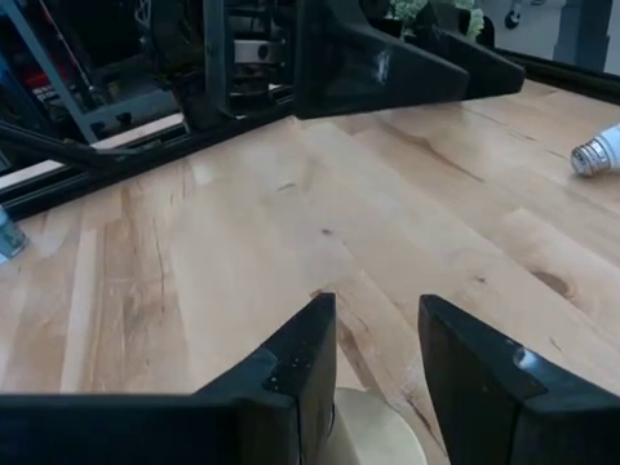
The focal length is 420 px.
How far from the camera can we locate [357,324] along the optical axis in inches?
10.56

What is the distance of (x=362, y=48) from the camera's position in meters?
0.185

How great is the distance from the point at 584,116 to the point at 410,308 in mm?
292

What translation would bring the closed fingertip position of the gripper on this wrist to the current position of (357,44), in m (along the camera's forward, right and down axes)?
(0.078, 0.003, -0.103)

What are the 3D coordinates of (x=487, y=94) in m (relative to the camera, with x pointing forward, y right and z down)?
(0.211, 0.093, -0.072)

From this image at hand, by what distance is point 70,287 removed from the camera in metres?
0.386

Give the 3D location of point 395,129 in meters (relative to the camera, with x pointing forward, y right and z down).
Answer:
(0.470, 0.098, -0.117)

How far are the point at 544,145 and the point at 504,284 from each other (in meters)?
0.185

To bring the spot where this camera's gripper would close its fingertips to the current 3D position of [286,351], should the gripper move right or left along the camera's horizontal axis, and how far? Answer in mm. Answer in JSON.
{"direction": "left", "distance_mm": 22}

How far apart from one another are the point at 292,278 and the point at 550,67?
0.390 metres

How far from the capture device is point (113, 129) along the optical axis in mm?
2391

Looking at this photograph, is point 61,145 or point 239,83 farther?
point 61,145

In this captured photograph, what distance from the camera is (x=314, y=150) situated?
1.571 ft

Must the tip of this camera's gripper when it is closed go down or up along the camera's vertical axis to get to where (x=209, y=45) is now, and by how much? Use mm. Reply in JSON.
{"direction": "up", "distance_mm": 102}

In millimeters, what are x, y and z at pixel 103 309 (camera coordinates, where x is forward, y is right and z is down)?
(349, -166, 62)

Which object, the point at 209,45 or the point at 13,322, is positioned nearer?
the point at 209,45

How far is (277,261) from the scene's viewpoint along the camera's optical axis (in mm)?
339

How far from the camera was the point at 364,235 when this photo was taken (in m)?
0.337

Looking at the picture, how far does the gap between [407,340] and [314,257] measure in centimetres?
11.0

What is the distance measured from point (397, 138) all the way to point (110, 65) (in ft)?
9.957

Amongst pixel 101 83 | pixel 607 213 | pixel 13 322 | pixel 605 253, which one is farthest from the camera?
pixel 101 83

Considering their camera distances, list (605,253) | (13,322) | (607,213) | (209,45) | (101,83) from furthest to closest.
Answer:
(101,83) > (13,322) > (607,213) > (605,253) > (209,45)

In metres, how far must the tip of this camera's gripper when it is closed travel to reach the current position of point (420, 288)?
0.180

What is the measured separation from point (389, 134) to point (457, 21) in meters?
0.221

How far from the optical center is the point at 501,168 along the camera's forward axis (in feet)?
1.185

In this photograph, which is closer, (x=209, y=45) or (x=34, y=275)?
(x=209, y=45)

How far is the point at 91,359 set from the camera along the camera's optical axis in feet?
1.008
